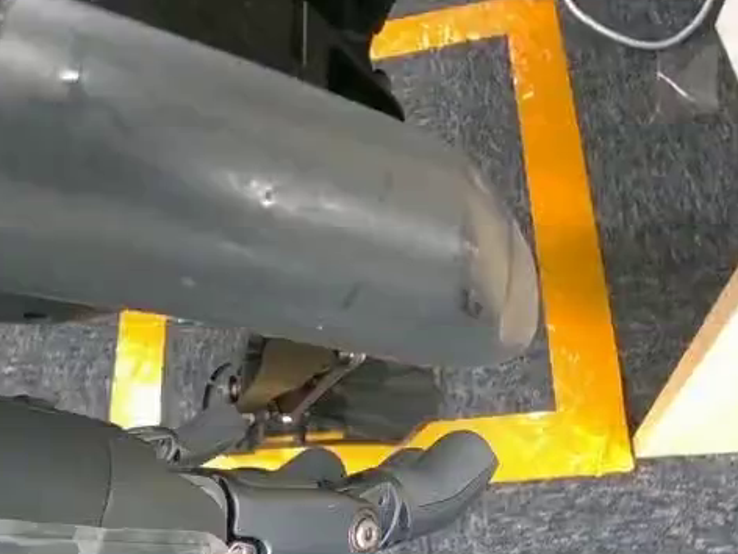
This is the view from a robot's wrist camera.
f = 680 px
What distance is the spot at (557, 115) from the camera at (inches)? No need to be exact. Around 33 in
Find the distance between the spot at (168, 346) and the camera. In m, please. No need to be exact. Around 0.81 m
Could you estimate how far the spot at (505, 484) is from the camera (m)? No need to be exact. Around 0.67 m
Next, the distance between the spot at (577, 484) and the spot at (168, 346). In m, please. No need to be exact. Around 0.48 m
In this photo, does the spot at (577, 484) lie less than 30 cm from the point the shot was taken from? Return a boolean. False
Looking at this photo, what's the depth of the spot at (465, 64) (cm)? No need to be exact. Around 91 cm
